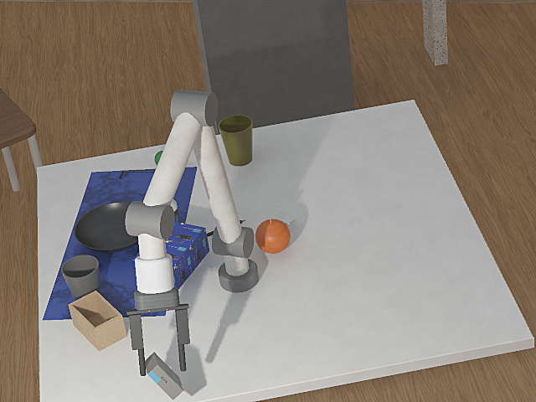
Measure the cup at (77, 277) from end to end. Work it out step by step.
Actual size ≈ 7.1 cm
Endpoints: (66, 281), (98, 271)
Size in pixels = √((98 - 66)² + (281 - 271)²) = 34 px
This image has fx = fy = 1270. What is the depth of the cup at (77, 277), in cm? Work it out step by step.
Depth = focal length × actual size / size in pixels = 1270 × 7.1 / 34 = 265.2 cm
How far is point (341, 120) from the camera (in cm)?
326.1
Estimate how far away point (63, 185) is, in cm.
315.9
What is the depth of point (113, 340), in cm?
264.3
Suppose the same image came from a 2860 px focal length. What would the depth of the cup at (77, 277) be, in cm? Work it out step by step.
Depth = focal length × actual size / size in pixels = 2860 × 7.1 / 34 = 597.2 cm
